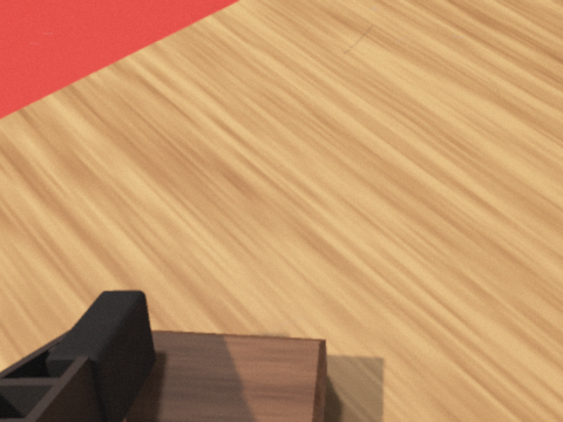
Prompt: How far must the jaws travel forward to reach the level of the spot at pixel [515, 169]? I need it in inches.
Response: 2.5 in

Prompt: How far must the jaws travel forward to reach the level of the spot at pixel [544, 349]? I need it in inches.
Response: 0.8 in

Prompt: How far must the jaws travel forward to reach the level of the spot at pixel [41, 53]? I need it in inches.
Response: 3.9 in

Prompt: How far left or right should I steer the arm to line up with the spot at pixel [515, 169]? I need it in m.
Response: 0.037 m right

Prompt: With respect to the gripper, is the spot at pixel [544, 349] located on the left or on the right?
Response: Right

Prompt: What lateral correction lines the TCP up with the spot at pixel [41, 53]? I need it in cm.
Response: 10.0 cm left

